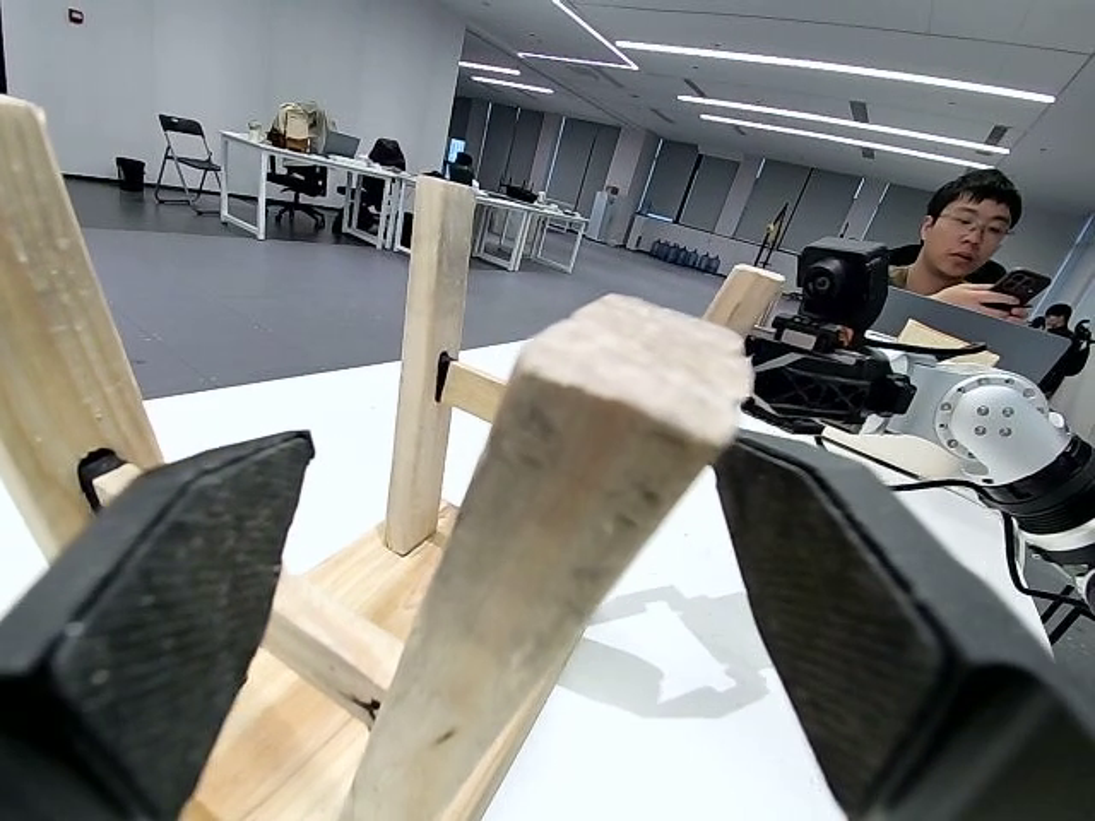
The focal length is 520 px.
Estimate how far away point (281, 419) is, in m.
0.456
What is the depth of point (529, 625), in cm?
10.2
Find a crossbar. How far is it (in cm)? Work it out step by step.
Location: (481, 390)
Edge pixels: (463, 411), (479, 369)
Size in the image = √((479 − 463)² + (411 − 369)²) = 45 px
Actual size ≈ 2.4 cm
Distance from the camera = focal length × actual size / size in the image = 520 × 2.4 / 45 = 27.7 cm
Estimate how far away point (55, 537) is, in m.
0.130
